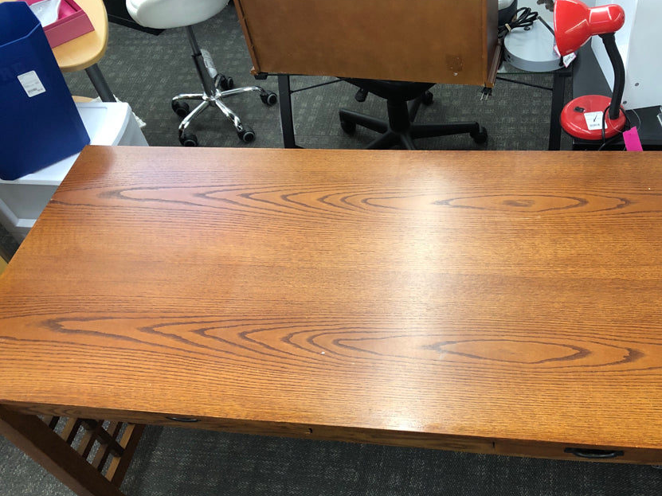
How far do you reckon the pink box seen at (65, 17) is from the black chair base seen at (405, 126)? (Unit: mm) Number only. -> 1063
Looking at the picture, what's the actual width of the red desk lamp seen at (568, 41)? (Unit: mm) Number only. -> 139
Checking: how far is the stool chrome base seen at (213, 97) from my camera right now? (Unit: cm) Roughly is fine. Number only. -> 340
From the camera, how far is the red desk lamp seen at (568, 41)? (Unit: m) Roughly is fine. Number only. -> 2.25
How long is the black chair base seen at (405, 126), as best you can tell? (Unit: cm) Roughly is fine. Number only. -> 47
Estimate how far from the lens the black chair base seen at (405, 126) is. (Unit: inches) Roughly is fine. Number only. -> 123
